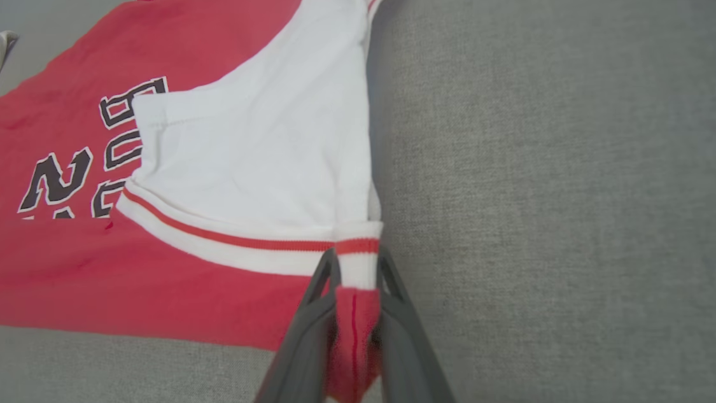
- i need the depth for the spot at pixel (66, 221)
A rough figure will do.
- about 18 centimetres
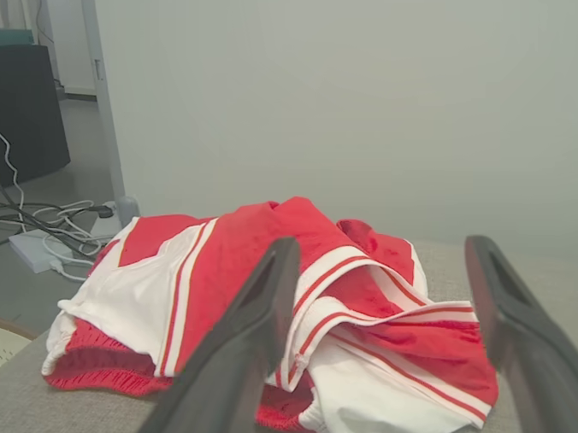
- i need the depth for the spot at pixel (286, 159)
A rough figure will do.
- about 77 centimetres
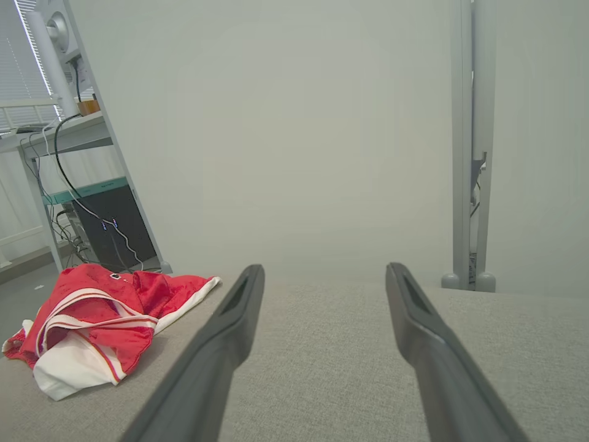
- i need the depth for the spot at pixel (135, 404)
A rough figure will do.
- about 29 centimetres
